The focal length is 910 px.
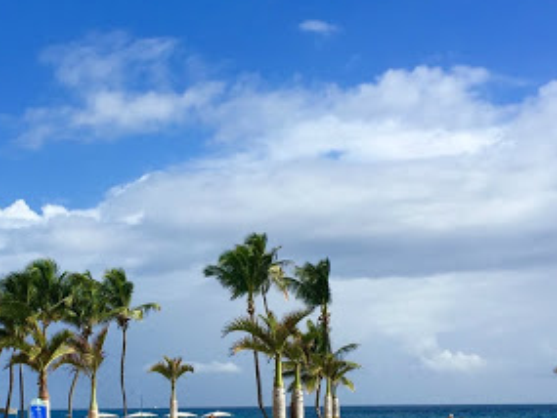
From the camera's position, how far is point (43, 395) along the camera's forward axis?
38.1 m

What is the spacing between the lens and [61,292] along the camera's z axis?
52893 millimetres

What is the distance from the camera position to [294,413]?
130 feet

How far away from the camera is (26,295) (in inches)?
2016

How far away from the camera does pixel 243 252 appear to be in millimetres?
42018

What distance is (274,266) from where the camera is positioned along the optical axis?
42824mm
